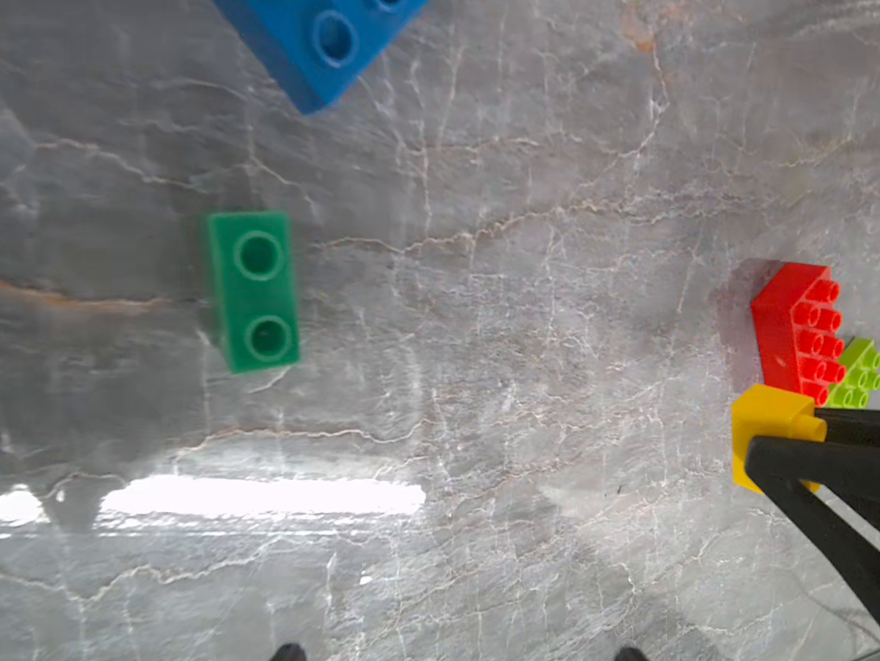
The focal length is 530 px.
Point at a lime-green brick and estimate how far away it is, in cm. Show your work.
Location: (257, 336)
Edge pixels: (214, 294), (294, 286)
Apparent size = sqrt((294 - 214)^2 + (294 - 286)^2) = 80 px
Actual size: about 1.6 cm
Distance from the camera = focal length * actual size / apparent size = 530 * 1.6 / 80 = 10.6 cm
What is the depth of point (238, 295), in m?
0.110
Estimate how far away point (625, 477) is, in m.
0.229
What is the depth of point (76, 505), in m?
0.121
